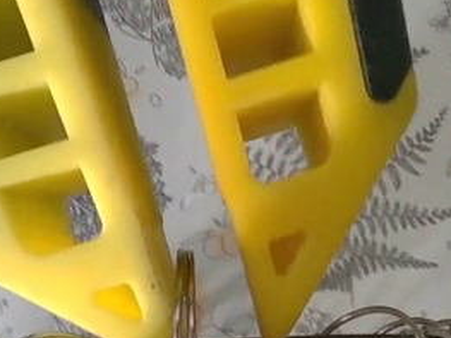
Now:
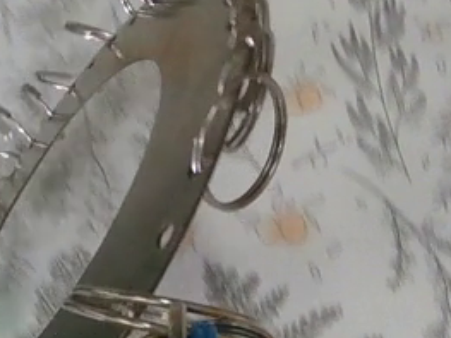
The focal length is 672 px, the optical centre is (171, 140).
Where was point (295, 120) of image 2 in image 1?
out of view
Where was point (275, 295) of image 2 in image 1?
out of view
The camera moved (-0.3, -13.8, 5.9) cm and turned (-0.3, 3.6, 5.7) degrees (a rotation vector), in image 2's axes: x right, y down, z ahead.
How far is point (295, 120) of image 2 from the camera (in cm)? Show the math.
Match in image 1: out of view, so can't triangulate
Depth ≈ 28.3 cm
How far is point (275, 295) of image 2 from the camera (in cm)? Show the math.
Match in image 1: out of view, so can't triangulate
Depth ≈ 25.5 cm
